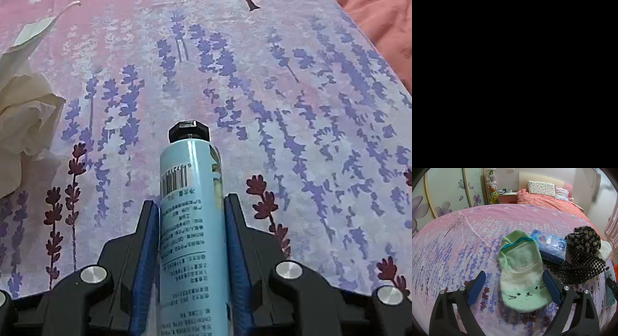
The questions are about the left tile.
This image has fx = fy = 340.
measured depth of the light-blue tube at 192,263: 100 millimeters
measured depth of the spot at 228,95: 169 millimeters
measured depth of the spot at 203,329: 89 millimeters
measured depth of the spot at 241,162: 147 millimeters
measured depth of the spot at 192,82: 178 millimeters
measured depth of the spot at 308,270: 78 millimeters
